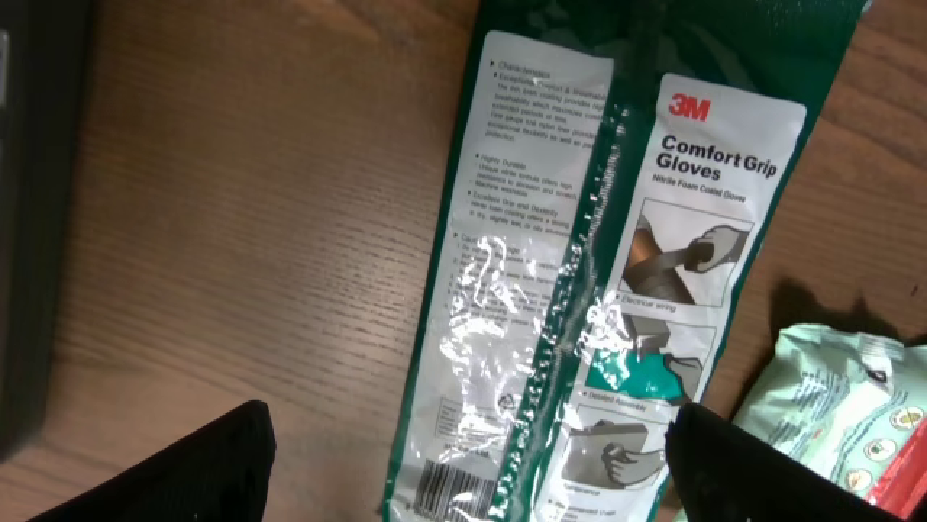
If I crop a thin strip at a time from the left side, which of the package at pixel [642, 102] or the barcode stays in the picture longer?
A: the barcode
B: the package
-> B
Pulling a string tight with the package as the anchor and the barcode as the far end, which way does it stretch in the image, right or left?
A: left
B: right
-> A
